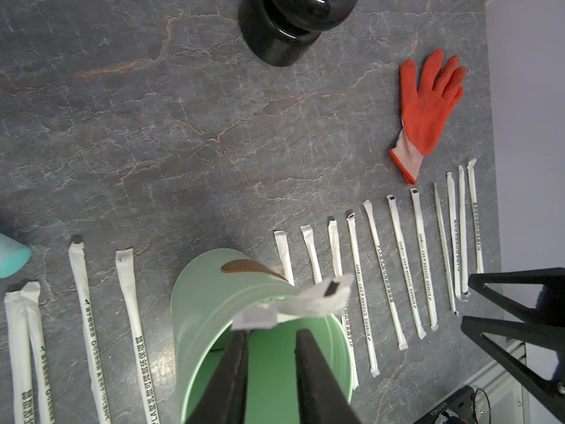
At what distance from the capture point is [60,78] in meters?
0.202

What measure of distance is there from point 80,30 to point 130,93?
0.063 m

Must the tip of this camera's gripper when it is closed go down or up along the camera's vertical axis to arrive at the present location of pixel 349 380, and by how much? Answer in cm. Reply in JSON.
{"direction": "down", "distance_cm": 5.0}

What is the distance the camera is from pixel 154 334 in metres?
0.240

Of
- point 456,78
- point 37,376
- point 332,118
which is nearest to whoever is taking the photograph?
point 37,376

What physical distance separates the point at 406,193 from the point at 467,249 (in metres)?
0.194

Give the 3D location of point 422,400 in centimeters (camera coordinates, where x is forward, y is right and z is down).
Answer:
(43.0, 23.9, 30.3)

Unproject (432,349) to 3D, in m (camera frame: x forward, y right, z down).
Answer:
(0.440, 0.261, 0.226)

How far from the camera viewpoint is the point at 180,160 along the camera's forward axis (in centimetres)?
24.9

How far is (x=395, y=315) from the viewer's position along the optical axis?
15.39 inches

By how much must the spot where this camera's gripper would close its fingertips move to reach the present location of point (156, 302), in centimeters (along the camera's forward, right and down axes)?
(14.5, -12.5, 3.9)

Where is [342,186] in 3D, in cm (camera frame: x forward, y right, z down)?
(34.6, 8.4, -3.4)

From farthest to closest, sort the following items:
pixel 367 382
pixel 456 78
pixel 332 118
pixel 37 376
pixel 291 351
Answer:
1. pixel 456 78
2. pixel 367 382
3. pixel 332 118
4. pixel 37 376
5. pixel 291 351

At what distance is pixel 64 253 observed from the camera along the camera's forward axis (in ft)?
0.673

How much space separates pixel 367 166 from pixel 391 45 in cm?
18.8

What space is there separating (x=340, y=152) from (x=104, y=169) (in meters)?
0.287

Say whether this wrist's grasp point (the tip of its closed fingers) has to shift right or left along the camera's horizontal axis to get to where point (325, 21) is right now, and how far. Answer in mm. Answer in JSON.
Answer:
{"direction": "right", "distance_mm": 46}

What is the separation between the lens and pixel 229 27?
269 mm

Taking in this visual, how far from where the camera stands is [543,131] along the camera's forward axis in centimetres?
47.5

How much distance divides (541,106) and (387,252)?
40.9 centimetres

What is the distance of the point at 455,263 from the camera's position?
460 millimetres

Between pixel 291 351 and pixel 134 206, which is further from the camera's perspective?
pixel 134 206

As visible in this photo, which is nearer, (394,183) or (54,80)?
(54,80)

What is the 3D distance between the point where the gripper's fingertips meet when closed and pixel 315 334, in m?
0.088

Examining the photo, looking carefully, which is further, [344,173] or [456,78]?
[456,78]

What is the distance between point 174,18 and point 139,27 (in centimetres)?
3.8

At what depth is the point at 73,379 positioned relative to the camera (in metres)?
0.210
